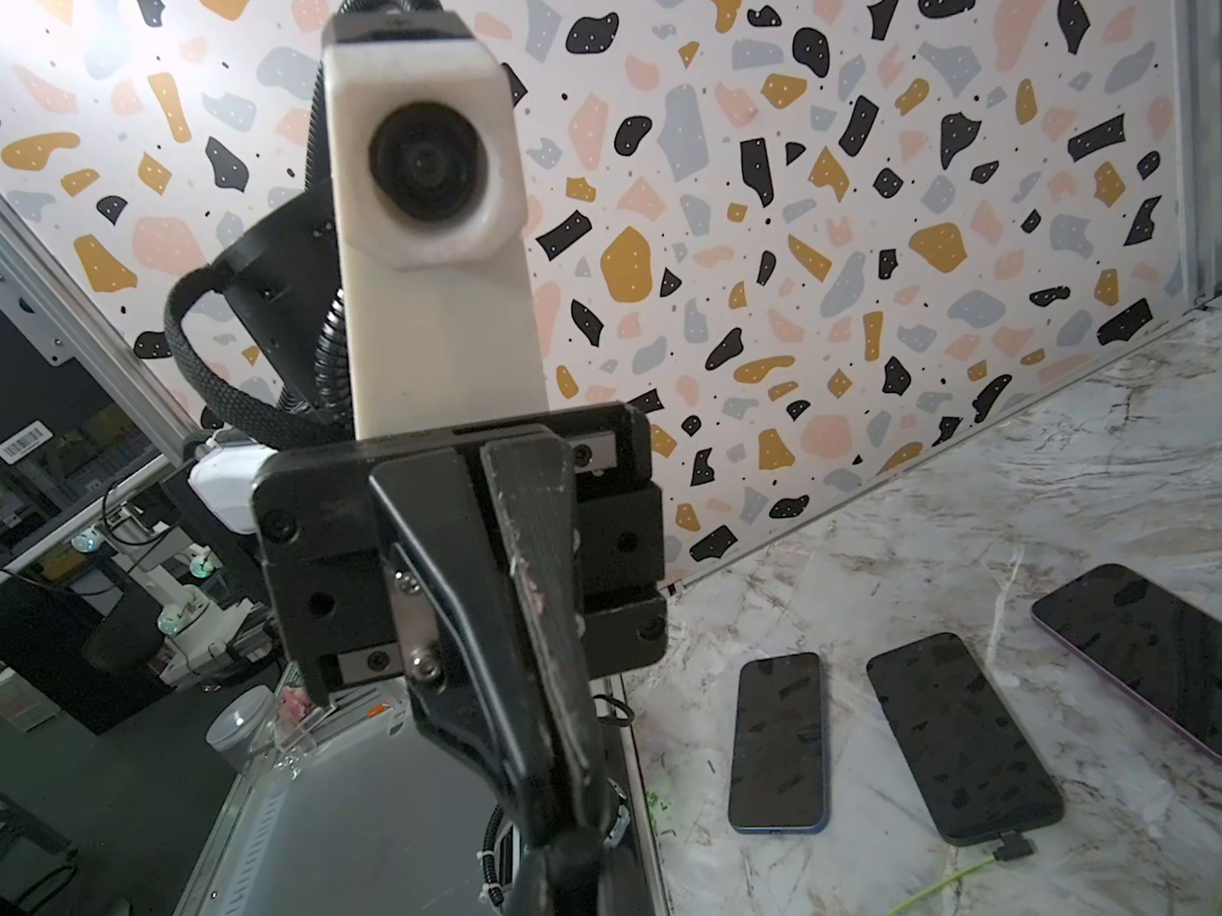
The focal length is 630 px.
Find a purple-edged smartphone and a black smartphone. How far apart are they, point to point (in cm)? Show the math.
Purple-edged smartphone: at (1221, 687), depth ≈ 36.9 cm
Black smartphone: at (985, 784), depth ≈ 39.6 cm
Gap across the image ≈ 13.7 cm
Depth gap = 39.6 - 36.9 = 2.7 cm
Total distance = √(gap across the image² + depth gap²) = √(13.7² + 2.7²) = 14.0 cm
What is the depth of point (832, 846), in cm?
42.1
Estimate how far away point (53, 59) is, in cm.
52.8
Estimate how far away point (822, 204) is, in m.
0.624
